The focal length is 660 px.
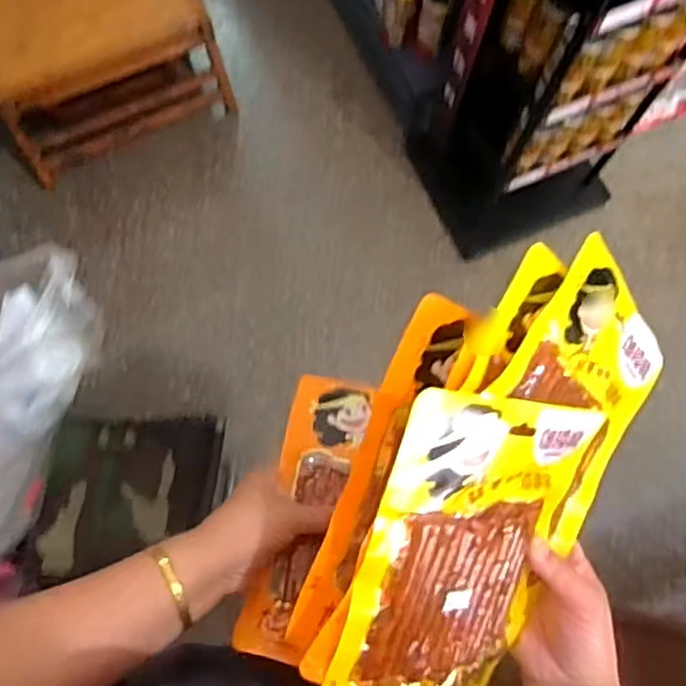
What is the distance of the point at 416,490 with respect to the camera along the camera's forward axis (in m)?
0.35

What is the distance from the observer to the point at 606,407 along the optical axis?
1.514 ft

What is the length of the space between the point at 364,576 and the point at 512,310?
0.561 ft

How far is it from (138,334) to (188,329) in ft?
0.35

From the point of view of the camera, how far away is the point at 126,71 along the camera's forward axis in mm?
1293

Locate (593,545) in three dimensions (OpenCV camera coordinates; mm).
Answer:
(506, 410, 1363)

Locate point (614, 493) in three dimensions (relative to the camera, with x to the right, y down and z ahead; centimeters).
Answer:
(55.3, 30.7, 137.9)

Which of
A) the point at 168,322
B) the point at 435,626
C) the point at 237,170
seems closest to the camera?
the point at 435,626

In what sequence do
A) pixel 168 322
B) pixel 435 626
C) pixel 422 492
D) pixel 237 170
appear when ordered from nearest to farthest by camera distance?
1. pixel 422 492
2. pixel 435 626
3. pixel 168 322
4. pixel 237 170

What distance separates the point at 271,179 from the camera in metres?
1.58

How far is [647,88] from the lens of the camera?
3.936 ft

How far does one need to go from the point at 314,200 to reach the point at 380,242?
19.6 cm

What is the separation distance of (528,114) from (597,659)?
0.96 metres

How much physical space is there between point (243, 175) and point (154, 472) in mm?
786

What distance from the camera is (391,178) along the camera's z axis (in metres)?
1.57

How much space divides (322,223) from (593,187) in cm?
63.7

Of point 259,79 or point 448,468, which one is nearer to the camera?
point 448,468

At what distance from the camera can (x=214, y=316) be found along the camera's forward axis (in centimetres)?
144.0

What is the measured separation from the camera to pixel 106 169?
60.14 inches

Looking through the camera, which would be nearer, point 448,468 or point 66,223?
point 448,468

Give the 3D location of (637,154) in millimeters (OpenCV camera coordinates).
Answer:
(712, -459, 1629)

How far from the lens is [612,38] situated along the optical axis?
3.243 ft

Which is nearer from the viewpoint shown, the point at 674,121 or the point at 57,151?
the point at 57,151
